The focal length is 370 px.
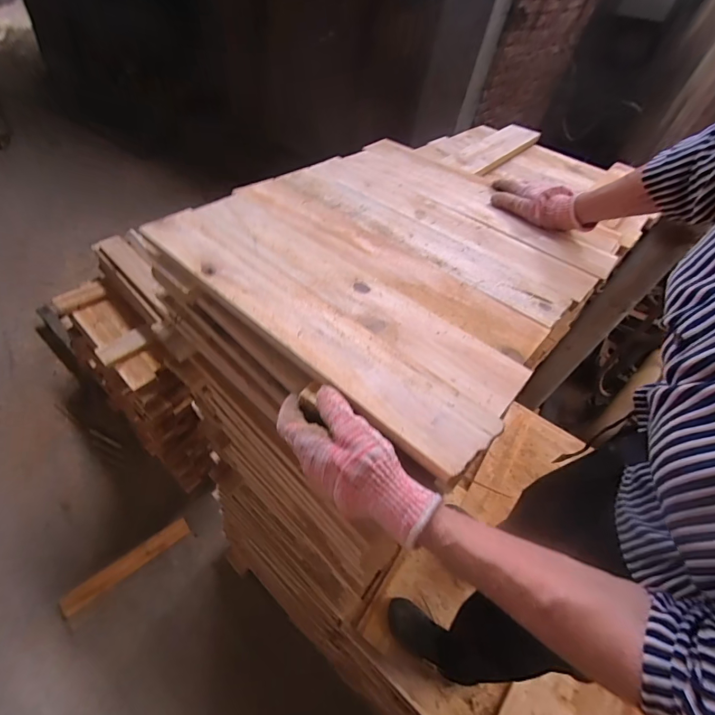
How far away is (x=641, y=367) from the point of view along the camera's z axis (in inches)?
90.55

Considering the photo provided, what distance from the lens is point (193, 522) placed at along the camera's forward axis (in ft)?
5.267

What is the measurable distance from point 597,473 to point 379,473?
0.632 m

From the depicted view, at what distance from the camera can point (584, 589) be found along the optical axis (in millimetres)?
278

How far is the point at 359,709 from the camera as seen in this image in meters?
1.475

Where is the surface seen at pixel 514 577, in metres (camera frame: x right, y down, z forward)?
(0.106, 0.150, 0.279)

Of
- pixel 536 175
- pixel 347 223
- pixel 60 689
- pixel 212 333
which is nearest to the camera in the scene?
pixel 212 333

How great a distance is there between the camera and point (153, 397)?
1103 millimetres

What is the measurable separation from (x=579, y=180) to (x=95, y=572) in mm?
2121

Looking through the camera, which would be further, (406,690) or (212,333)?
(406,690)

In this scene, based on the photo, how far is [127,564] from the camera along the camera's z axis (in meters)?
1.463

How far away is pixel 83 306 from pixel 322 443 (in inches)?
48.98

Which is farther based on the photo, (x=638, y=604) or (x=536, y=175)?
(x=536, y=175)

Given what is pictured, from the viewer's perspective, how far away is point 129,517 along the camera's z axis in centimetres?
166.7

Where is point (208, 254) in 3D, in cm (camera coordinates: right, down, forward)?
(-19.6, -13.6, 46.4)

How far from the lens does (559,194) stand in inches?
23.82

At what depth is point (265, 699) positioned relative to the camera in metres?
1.410

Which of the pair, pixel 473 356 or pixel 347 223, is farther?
pixel 347 223

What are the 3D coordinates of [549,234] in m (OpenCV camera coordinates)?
(0.300, -0.197, 0.610)

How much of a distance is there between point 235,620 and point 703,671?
166.6 centimetres

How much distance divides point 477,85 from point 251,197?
6.651 feet

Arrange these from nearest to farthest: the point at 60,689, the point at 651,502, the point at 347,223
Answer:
1. the point at 651,502
2. the point at 347,223
3. the point at 60,689

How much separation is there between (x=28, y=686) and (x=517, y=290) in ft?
6.428
